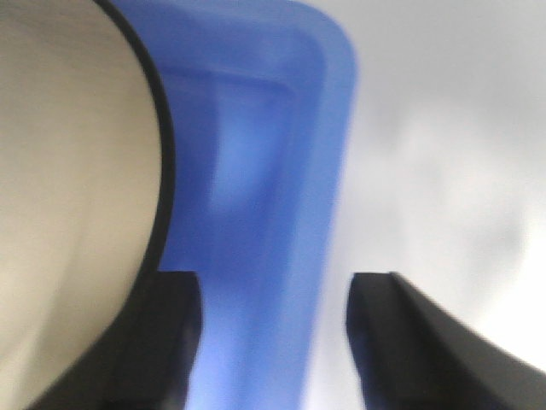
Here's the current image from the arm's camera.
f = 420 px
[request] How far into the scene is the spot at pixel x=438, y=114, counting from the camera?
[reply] 229 mm
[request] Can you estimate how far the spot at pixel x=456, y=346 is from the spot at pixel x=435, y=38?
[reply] 215 mm
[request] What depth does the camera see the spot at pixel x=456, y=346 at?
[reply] 76 mm
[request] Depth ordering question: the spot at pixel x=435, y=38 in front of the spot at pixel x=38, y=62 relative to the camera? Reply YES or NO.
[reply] NO
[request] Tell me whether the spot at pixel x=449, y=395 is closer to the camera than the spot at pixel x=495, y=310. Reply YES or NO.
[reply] YES
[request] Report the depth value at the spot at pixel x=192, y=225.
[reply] 207 mm
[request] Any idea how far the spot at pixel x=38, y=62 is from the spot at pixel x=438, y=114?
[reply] 202 mm
